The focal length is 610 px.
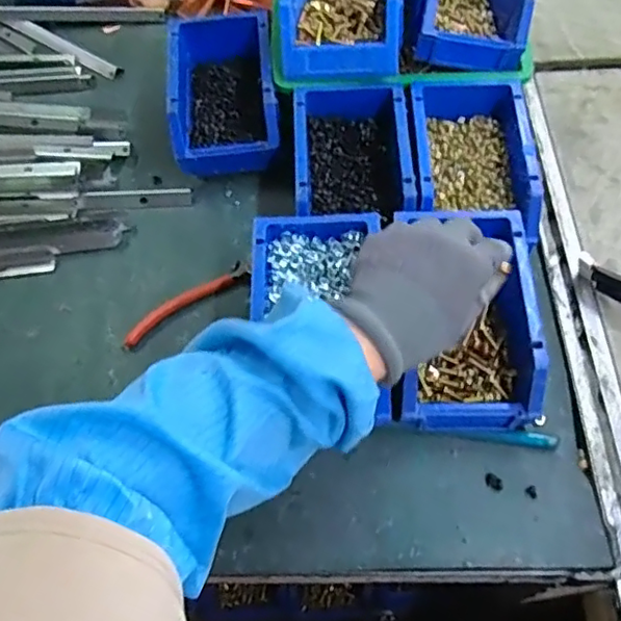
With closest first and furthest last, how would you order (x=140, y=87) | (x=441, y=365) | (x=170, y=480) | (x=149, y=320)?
(x=170, y=480) → (x=441, y=365) → (x=149, y=320) → (x=140, y=87)

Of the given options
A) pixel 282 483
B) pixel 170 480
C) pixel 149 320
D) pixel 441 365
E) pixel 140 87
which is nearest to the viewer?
pixel 170 480

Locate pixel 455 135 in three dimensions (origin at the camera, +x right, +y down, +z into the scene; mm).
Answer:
(136, -164, 566)

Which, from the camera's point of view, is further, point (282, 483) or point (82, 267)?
point (82, 267)

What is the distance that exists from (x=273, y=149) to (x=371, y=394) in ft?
1.062

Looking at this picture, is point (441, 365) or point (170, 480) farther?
point (441, 365)

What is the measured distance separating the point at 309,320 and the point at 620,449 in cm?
29.7

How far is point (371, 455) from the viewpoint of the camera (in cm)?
45.8

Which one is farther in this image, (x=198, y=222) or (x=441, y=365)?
(x=198, y=222)

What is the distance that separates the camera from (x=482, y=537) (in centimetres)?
42.3

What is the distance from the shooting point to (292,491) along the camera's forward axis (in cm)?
44.4

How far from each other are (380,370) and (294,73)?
327 millimetres

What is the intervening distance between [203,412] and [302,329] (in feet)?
0.221

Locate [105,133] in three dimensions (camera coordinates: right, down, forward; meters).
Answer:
(-0.212, -0.183, 0.632)

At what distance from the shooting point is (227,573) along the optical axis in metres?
0.423

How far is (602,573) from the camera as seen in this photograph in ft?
1.330

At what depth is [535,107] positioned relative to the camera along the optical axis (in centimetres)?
66.0

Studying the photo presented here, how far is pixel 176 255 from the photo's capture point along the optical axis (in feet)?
1.858

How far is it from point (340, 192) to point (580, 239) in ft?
0.757

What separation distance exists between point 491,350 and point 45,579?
33.9 centimetres

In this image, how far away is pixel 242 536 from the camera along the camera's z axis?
0.434 metres

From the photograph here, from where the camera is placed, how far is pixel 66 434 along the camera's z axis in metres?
0.302

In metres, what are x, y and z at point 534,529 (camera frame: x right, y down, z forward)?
(0.156, 0.153, 0.423)
